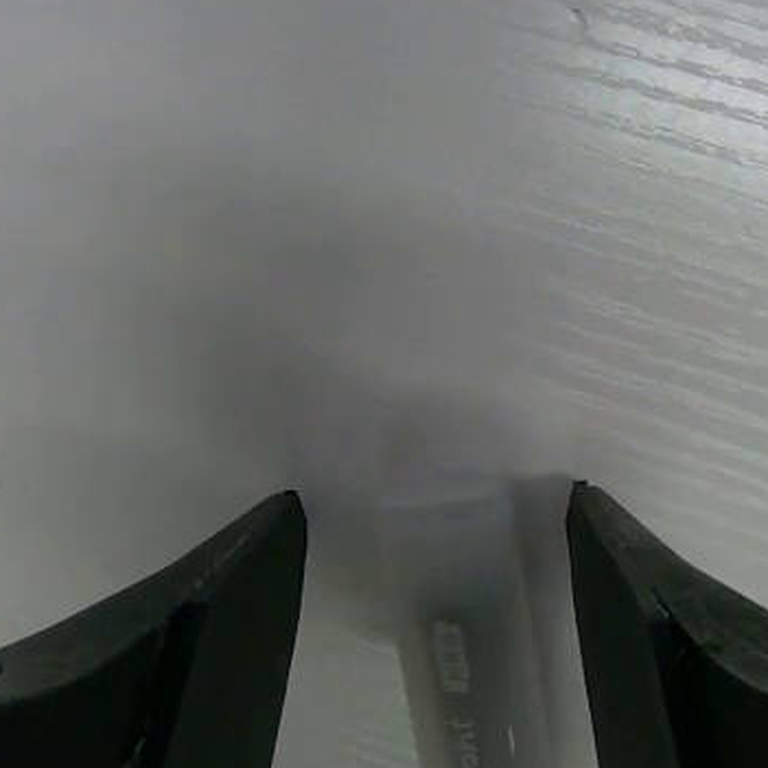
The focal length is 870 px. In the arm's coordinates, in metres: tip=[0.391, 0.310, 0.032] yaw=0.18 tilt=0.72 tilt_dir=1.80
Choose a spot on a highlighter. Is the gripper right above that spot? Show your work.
Highlighter: pixel (449, 545)
Going straight down, the gripper lands at: (436, 507)
Gap right in the image ≈ 0.003 m
Gap up in the image ≈ -0.007 m
Image right, in the arm's axes = (cos(yaw), sin(yaw)) = (cos(0.18), sin(0.18)) = (0.984, 0.179)
Image up, in the arm's axes = (-sin(yaw), cos(yaw)) = (-0.179, 0.984)
Move = gap right × image right + gap up × image up = 0.003 × (0.984, 0.179) + (-0.007) × (-0.179, 0.984) = (0.004, -0.006) m
Goal = tip + move = (0.391, 0.310) + (0.004, -0.006) = (0.395, 0.304) m
Length of the move = √(0.004² + (-0.006)²) = 0.007 m
Lined up (within 0.02 m)? 0.007 < 0.02, so yes
